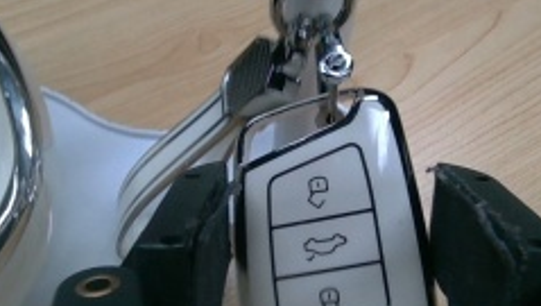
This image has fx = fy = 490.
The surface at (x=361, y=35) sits 247 mm from the camera.
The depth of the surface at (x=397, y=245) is 91 mm.
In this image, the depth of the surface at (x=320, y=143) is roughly 102 mm.
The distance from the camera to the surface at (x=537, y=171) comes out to 201 mm.
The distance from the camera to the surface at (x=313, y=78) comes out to 107 mm.
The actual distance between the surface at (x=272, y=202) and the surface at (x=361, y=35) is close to 171 mm.
